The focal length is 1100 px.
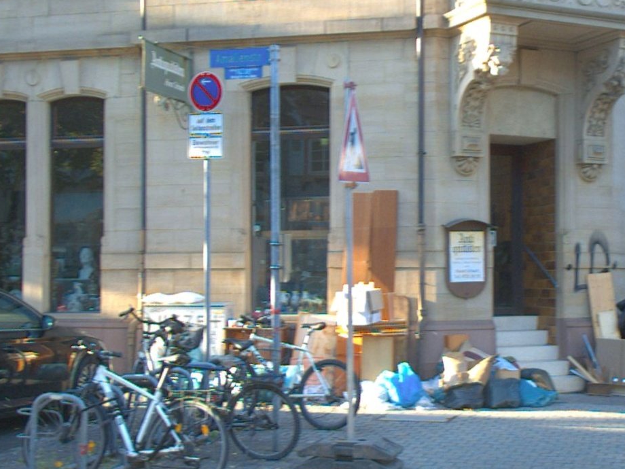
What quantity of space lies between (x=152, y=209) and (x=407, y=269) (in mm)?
3630

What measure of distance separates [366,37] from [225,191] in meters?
2.70

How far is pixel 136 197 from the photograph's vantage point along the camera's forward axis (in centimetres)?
1540

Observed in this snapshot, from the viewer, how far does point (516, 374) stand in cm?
1303

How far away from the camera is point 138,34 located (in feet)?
49.8

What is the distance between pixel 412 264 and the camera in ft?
45.8

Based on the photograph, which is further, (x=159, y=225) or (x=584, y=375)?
(x=159, y=225)

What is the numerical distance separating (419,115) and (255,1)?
268 centimetres

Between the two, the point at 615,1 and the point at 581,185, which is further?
the point at 581,185

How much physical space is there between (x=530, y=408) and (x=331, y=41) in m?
5.22

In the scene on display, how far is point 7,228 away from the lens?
57.5ft

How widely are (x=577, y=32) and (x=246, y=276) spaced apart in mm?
5278

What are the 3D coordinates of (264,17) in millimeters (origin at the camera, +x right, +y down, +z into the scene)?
(-622, -2732, 14707)

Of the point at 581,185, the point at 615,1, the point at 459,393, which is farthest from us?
the point at 581,185

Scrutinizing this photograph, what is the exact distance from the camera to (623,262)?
1510 cm

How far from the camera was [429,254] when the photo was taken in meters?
13.9

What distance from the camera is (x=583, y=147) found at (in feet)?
47.8

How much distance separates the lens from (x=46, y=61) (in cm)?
1589

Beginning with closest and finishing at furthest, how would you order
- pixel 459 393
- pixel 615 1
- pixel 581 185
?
1. pixel 459 393
2. pixel 615 1
3. pixel 581 185

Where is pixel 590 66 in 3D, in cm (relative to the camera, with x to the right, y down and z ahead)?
(370, -214, 1439)

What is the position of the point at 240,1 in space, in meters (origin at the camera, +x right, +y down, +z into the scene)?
(-0.94, -2.95, 14.82)

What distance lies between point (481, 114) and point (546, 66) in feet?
4.50
